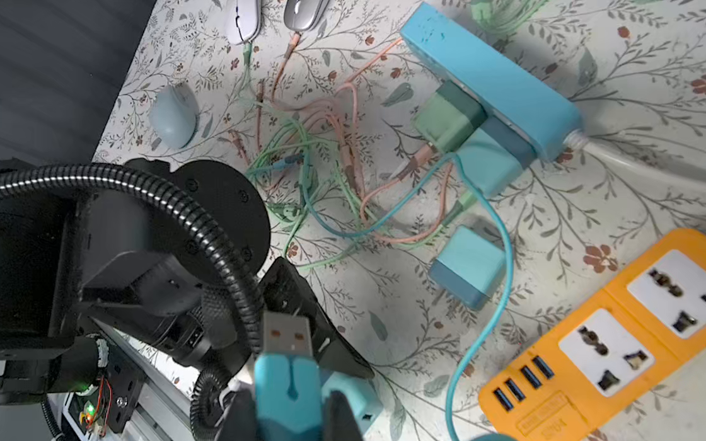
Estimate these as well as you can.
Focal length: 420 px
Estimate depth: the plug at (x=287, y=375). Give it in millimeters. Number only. 108
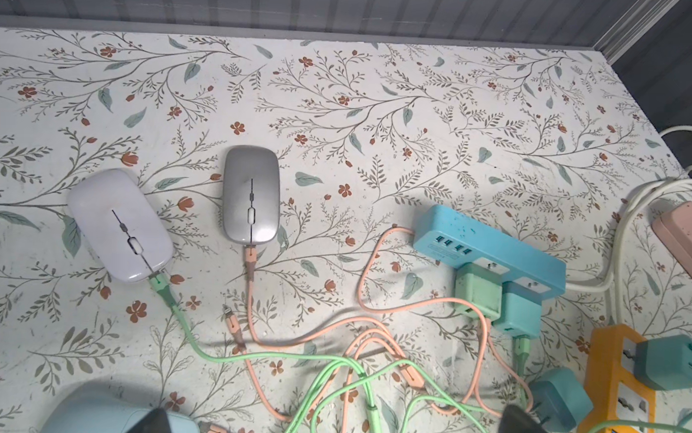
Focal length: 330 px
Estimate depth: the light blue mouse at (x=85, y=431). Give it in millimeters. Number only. 206
